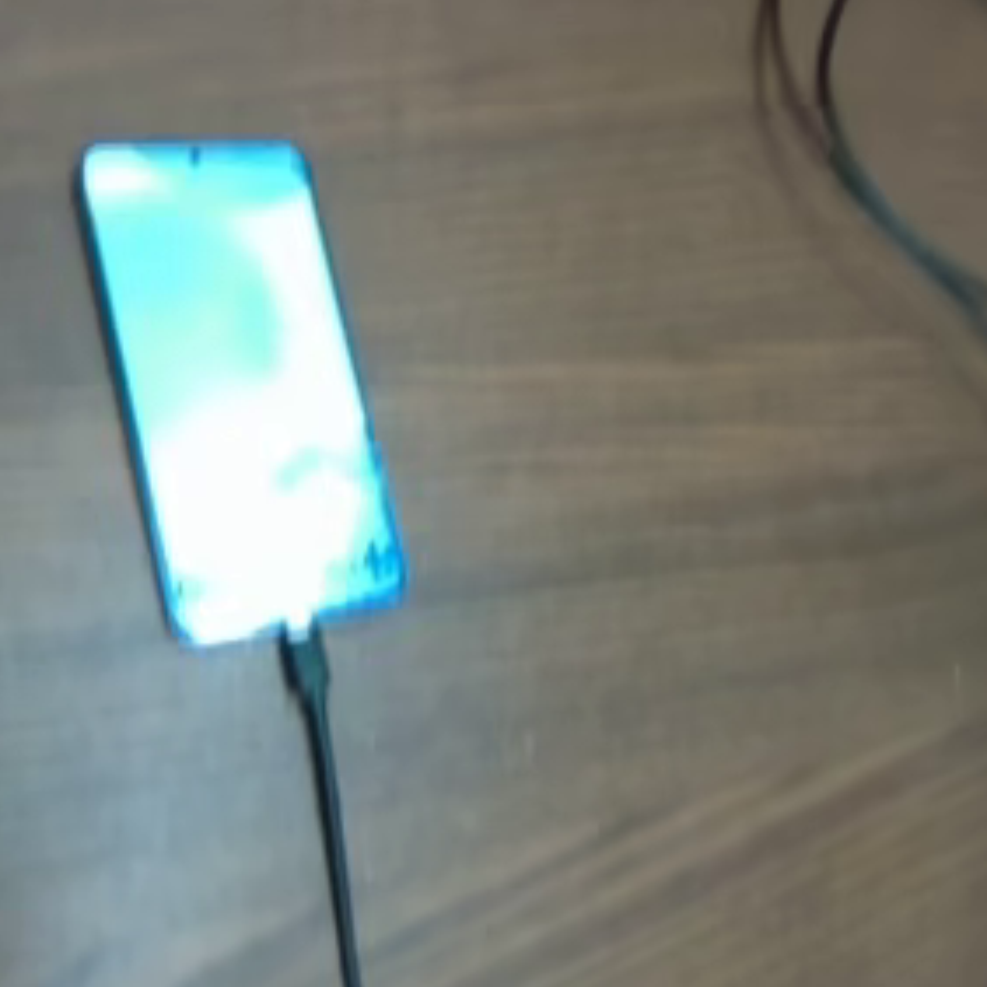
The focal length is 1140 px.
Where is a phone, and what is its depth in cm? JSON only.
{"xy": [218, 292], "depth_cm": 36.4}
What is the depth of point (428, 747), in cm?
37.1
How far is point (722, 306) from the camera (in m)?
0.46
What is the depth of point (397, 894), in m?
0.36
